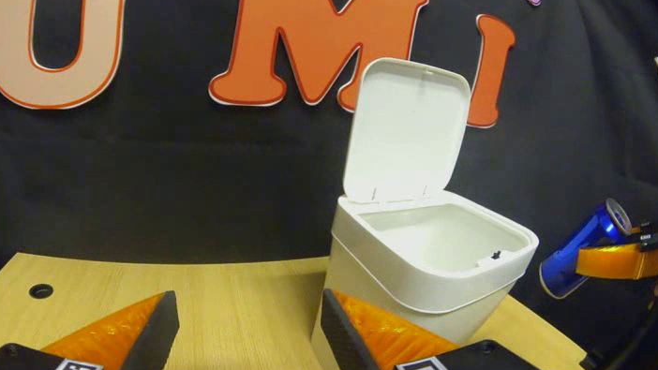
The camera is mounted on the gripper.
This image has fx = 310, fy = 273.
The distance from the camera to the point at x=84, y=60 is 12.3 in.
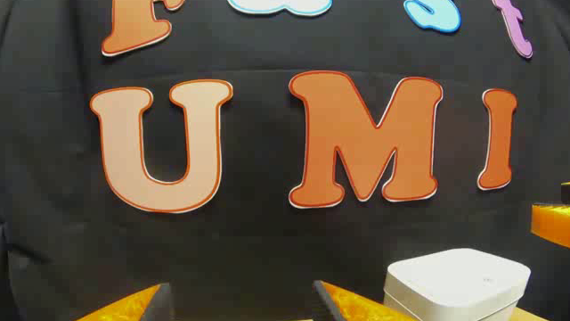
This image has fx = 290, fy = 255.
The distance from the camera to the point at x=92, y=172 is 23.7 in.
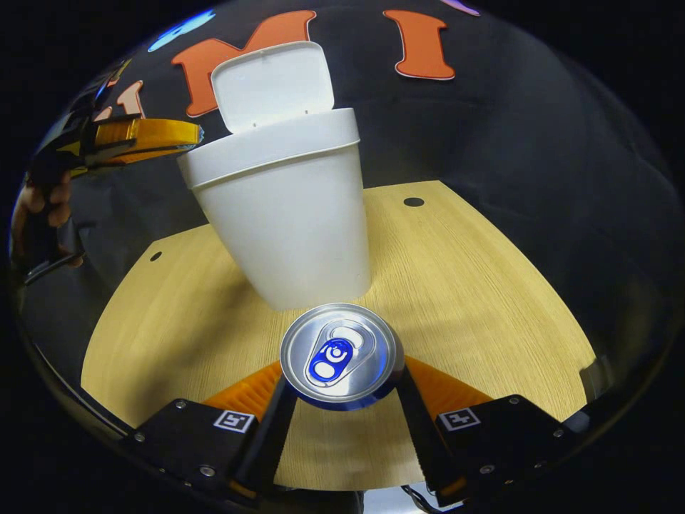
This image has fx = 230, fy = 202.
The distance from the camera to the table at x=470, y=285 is 10.5 in.
